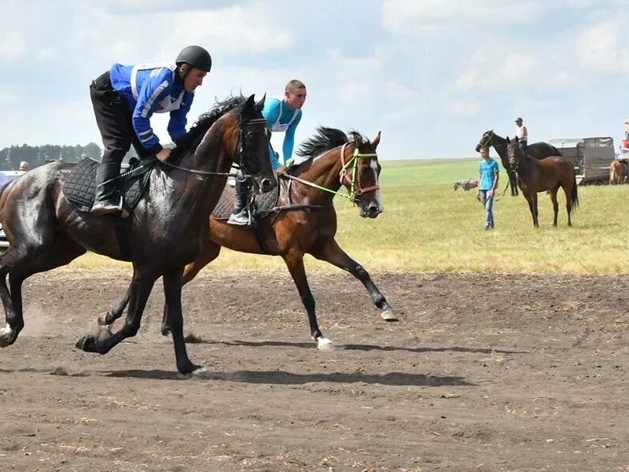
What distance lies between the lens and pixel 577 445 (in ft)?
21.5

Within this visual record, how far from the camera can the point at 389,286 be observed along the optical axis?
1393 centimetres

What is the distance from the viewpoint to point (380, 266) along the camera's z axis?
53.8 feet

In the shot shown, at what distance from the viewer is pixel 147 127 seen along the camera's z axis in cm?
914

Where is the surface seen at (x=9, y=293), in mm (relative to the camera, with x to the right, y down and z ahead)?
(-2907, 544, 10153)

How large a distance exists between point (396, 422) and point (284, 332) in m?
5.12

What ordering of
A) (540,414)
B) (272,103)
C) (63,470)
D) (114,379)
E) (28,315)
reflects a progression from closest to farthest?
1. (63,470)
2. (540,414)
3. (114,379)
4. (272,103)
5. (28,315)

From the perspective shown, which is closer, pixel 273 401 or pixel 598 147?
pixel 273 401

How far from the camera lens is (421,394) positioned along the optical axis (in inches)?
325

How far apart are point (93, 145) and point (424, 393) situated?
161 ft

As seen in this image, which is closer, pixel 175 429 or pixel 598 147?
pixel 175 429

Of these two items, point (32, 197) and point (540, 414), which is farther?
point (32, 197)

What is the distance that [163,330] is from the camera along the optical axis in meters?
11.6

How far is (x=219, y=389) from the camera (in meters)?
8.59

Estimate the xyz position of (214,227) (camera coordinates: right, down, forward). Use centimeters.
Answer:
(-110, -9, 1174)

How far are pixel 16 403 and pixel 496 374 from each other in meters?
3.99

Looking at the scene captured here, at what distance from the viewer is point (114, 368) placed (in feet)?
32.3

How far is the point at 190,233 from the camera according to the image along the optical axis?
9140 millimetres

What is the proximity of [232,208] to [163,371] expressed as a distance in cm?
249

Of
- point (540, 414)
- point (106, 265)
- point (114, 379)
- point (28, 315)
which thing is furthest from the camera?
point (106, 265)

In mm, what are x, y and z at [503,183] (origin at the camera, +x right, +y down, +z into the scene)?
(9704, -2684, 54994)

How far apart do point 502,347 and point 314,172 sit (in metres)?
2.63

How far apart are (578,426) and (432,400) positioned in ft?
4.22
